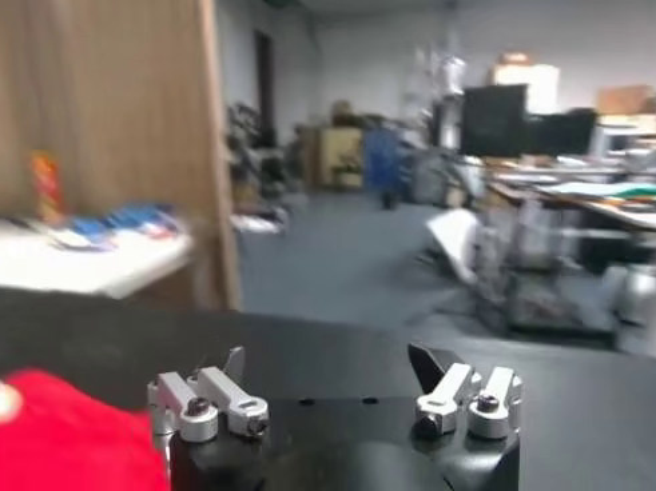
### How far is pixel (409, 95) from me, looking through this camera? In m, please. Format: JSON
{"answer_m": 6.77}

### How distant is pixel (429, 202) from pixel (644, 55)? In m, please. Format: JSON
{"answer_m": 3.27}

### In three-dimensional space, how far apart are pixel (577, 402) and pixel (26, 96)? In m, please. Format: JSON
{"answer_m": 1.73}

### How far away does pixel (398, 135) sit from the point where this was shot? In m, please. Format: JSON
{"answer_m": 6.94}

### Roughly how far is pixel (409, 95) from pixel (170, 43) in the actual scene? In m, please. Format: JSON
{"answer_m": 5.89}

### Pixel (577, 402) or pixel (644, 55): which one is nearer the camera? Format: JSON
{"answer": "pixel (577, 402)"}

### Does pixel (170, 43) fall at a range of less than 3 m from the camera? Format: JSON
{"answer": true}

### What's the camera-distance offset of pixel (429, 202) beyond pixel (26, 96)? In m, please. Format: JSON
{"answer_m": 4.59}

